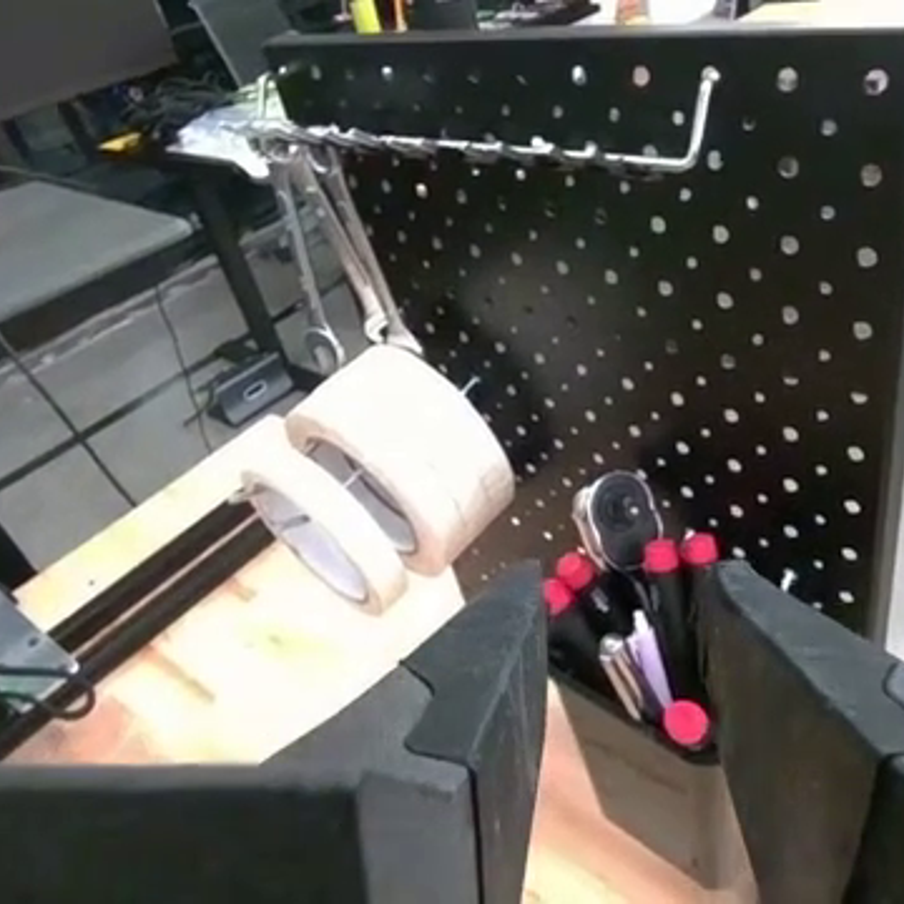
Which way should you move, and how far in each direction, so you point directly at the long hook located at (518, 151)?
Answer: left by 2.3 centimetres / up by 5.5 centimetres
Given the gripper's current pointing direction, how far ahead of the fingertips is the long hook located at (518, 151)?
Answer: 20.2 centimetres
